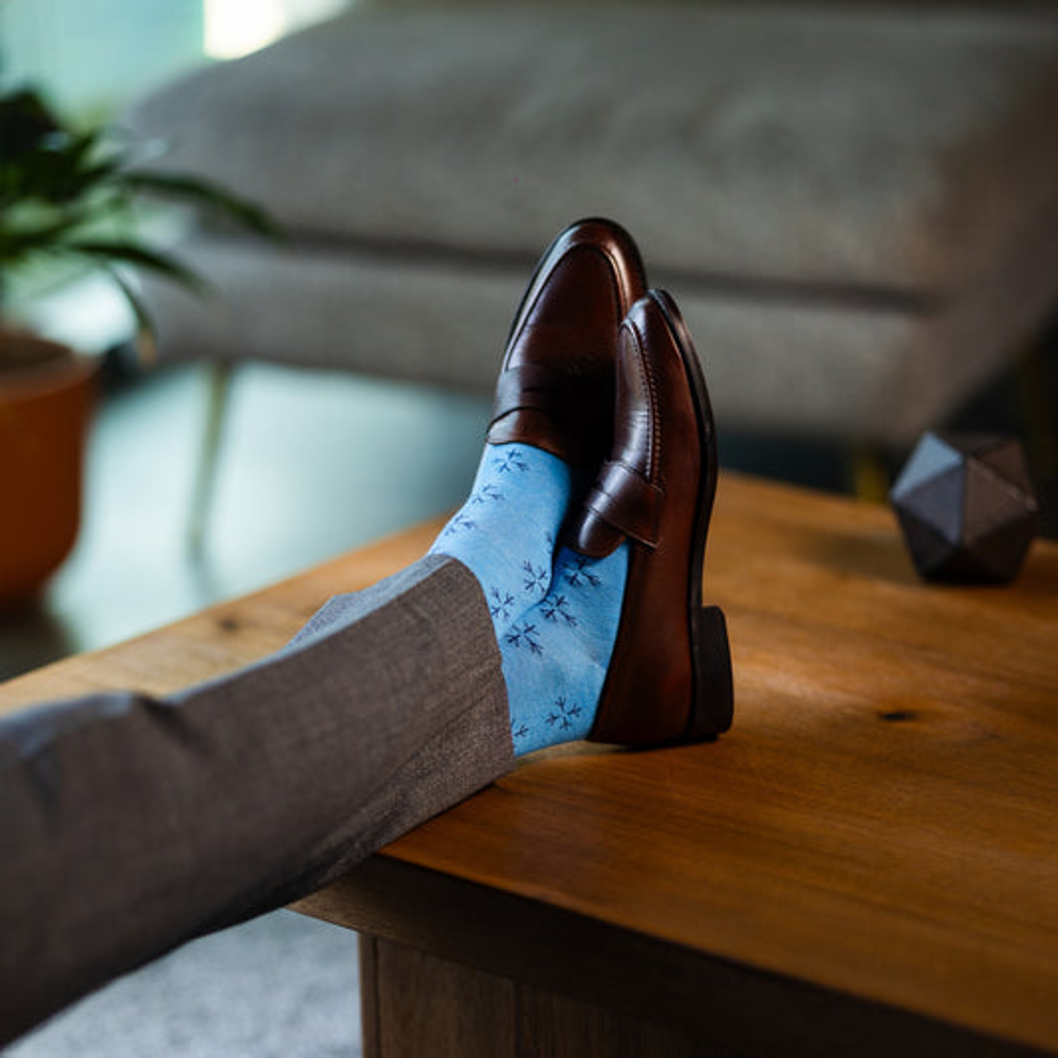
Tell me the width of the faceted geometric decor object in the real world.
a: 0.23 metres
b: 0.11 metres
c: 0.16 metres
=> b
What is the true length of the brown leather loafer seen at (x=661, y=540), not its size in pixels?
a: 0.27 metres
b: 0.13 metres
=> a
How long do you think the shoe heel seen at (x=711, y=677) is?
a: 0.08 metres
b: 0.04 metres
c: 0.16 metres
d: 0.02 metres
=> a
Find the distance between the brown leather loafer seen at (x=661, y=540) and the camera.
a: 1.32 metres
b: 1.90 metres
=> a
